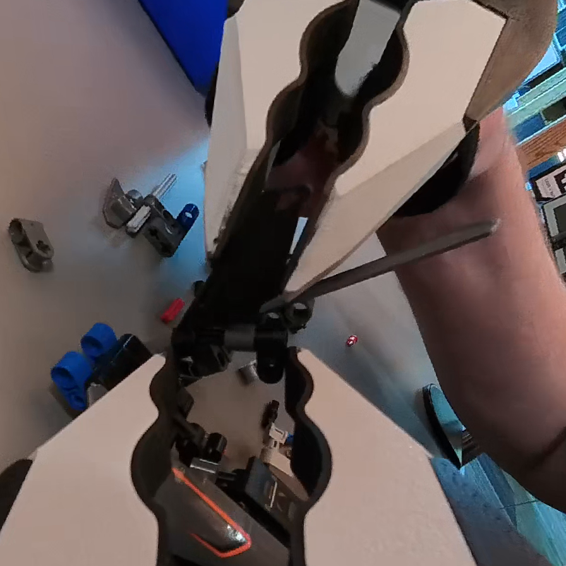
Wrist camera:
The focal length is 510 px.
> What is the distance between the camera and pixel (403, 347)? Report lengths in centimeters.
46.2 centimeters
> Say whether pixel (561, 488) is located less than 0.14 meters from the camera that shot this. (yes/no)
No
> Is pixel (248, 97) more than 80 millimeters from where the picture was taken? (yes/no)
Yes
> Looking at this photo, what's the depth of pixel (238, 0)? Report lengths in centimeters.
15.2 centimeters
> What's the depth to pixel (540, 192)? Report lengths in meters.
2.537 meters
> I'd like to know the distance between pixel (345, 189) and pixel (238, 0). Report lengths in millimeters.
60 millimeters
